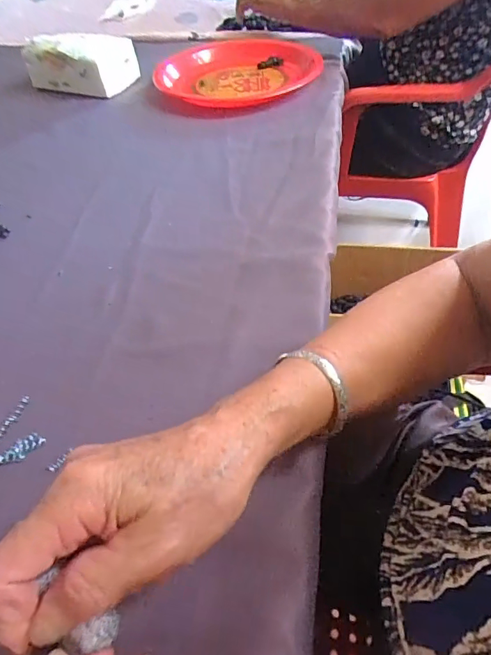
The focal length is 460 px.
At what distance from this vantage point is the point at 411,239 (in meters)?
1.359

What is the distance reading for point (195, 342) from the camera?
1.210 ft

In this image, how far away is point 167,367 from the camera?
355mm

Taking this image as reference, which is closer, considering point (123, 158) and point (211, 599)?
point (211, 599)

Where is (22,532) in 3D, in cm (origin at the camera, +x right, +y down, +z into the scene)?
(-8.8, 8.1, 18.0)

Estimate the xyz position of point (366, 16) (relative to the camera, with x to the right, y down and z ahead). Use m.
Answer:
(0.187, -0.483, 0.713)

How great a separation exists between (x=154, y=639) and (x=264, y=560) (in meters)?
0.068

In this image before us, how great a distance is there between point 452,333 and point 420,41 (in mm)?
673

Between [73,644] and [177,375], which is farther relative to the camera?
[177,375]

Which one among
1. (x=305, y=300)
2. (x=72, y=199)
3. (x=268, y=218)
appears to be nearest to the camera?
(x=305, y=300)

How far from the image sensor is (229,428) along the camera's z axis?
0.713 feet

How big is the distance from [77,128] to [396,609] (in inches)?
25.13

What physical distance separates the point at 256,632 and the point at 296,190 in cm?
41.5

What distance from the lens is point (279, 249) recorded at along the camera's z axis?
17.38 inches

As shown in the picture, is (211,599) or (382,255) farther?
(382,255)

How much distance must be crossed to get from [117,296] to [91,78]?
480mm

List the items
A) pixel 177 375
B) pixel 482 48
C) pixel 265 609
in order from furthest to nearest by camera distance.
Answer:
pixel 482 48
pixel 177 375
pixel 265 609

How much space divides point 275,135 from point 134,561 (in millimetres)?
534

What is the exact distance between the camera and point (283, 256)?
0.436m

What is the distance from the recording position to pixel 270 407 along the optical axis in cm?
22.9

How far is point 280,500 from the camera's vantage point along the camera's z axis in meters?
0.275

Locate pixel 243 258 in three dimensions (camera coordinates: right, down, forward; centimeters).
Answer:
(-0.2, -6.6, 43.9)

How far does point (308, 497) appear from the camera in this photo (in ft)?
0.911
